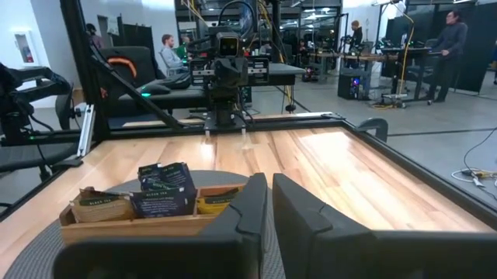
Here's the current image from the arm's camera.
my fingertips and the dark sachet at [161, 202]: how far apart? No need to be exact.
Around 24 centimeters

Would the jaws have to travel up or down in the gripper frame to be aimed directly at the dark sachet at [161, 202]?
Down

